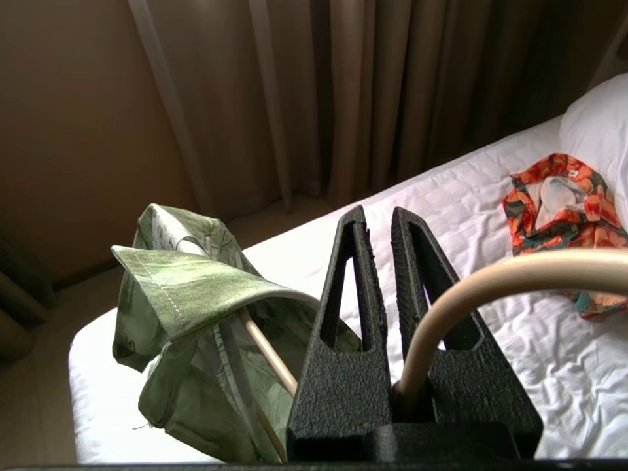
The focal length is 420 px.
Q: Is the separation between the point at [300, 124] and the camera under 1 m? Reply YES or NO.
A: NO
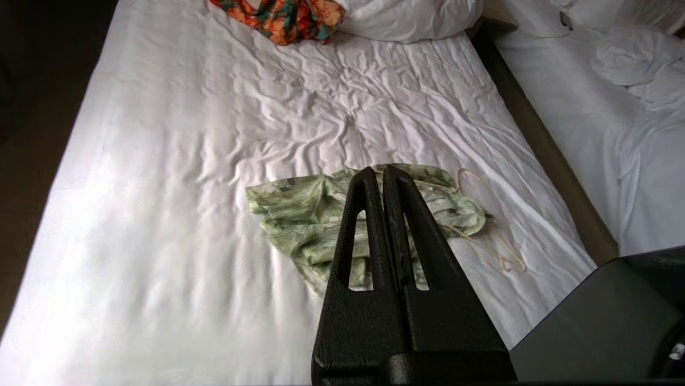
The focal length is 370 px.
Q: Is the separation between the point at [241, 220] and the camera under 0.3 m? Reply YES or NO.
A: NO
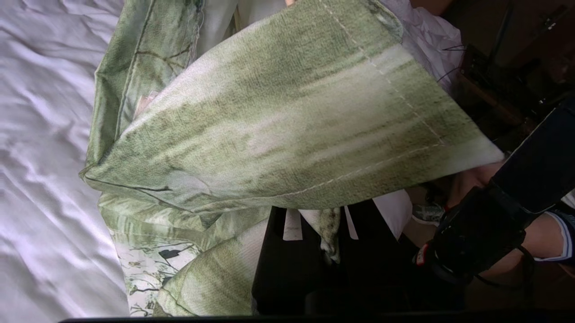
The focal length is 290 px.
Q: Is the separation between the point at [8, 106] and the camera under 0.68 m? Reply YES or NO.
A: YES
